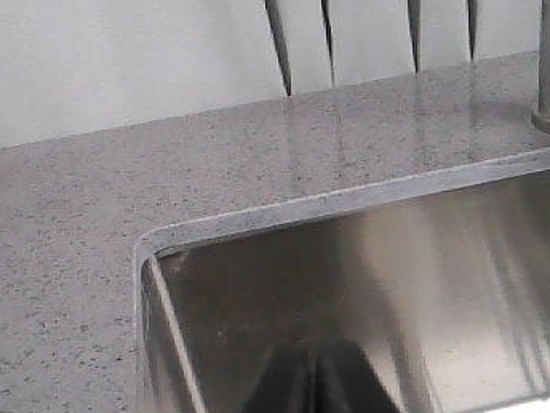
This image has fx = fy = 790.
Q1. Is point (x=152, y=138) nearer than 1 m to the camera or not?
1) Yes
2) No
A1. 1)

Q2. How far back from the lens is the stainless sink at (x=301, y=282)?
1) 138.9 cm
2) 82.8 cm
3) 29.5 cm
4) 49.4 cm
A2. 4)

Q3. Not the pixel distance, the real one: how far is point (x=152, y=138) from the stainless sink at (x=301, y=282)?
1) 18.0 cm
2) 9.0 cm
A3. 1)

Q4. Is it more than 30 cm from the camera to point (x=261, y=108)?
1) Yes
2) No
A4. 1)

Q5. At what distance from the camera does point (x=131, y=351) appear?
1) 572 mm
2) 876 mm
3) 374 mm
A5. 3)

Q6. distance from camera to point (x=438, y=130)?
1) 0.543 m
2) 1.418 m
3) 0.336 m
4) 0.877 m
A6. 1)

